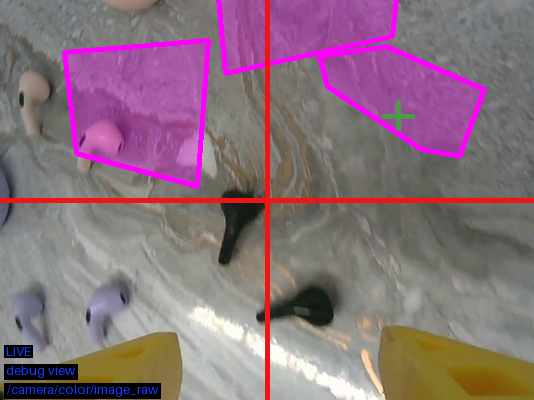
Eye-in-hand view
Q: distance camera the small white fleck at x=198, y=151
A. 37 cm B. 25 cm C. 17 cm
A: C
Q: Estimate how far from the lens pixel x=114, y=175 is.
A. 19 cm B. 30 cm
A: A
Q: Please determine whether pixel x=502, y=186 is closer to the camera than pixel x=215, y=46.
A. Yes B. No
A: A
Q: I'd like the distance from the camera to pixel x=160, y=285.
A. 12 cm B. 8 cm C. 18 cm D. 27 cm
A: C
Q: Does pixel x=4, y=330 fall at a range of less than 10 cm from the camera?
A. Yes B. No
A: B
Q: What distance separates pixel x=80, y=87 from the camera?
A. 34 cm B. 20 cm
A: B
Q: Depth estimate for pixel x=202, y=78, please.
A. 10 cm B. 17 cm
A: B
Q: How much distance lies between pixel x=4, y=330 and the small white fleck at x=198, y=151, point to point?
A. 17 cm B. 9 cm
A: A
